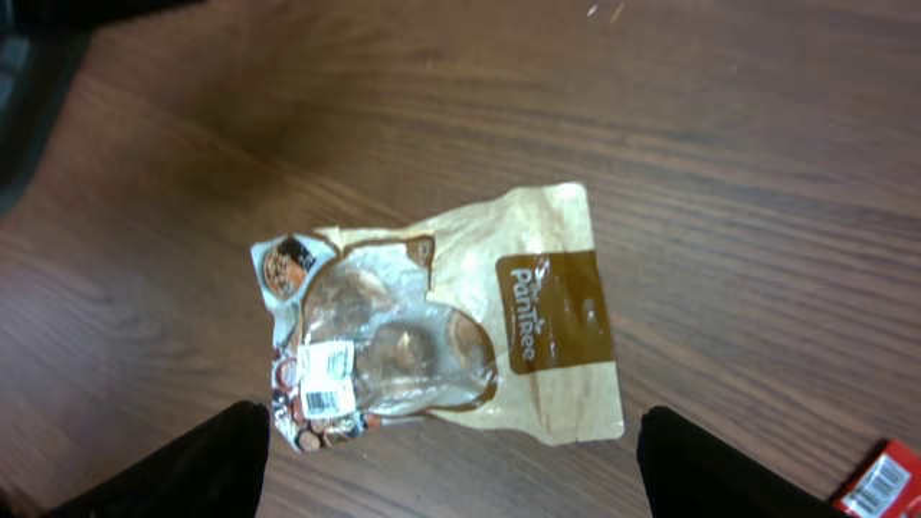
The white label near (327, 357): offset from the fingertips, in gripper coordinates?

Left by 8.5 centimeters / down by 11.3 centimeters / forward by 17.5 centimeters

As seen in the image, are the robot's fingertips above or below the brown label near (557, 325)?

Below

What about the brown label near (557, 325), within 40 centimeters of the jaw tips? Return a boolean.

True

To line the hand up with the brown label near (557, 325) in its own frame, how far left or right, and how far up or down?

Right by 6.0 centimeters / down by 8.5 centimeters

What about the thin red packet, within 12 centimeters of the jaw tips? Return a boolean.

False

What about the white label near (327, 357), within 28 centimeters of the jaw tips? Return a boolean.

True

